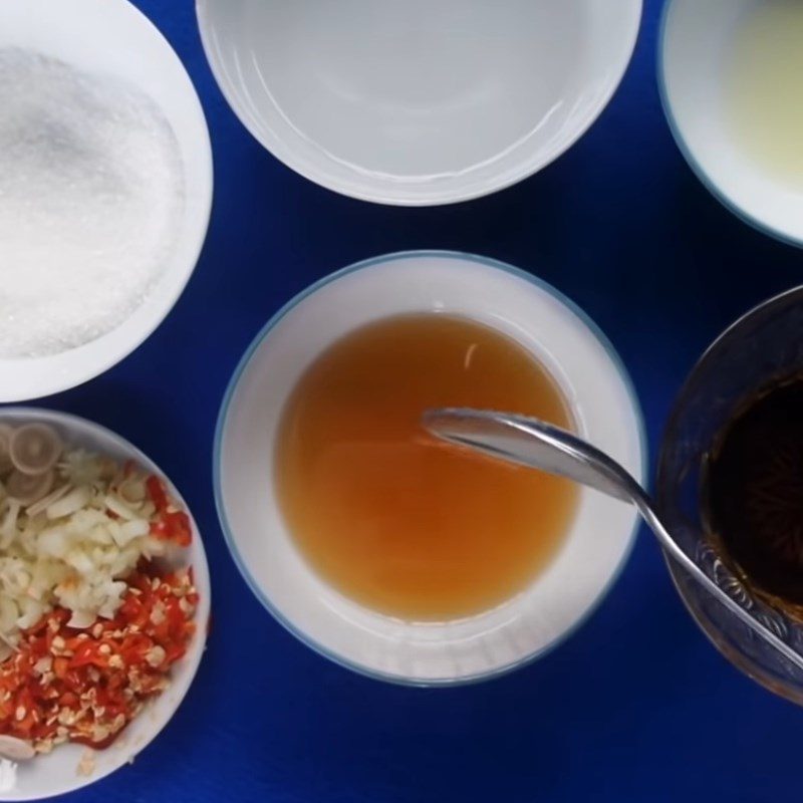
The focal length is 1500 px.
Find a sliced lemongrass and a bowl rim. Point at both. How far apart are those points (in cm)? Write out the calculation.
Sliced lemongrass: pixel (35, 449), depth: about 40.3 cm
Bowl rim: pixel (221, 439), depth: about 38.8 cm
Gap in the image plane: about 5.2 cm
Depth gap = 40.3 - 38.8 = 1.5 cm
Total distance = sqrt(gap in the image plane^2 + depth gap^2) = sqrt(5.2^2 + 1.5^2) = 5.4 cm
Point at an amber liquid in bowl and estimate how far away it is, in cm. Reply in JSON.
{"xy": [414, 479], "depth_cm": 41.1}
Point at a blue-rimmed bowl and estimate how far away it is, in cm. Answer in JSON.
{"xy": [271, 532], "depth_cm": 40.7}
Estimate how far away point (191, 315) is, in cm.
41.1
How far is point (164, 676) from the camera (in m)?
0.41
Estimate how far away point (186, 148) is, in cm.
38.2
